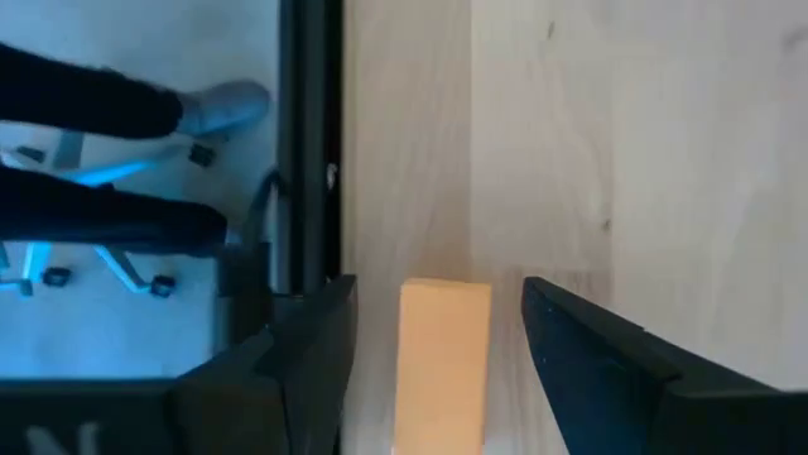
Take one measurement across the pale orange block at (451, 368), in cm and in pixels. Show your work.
Actual size: about 3.1 cm
Edges: (398, 366), (486, 370)
Size in pixels = sqrt((486 - 398)^2 + (370 - 366)^2) = 88 px
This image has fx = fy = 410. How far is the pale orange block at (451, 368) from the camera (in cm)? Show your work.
Distance = focal length * actual size / size in pixels = 410 * 3.1 / 88 = 14.4 cm
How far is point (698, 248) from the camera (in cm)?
13.6
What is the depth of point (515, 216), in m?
0.152
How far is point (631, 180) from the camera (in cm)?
14.1
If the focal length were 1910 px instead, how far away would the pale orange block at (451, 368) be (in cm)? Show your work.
Distance = focal length * actual size / size in pixels = 1910 * 3.1 / 88 = 67.3 cm
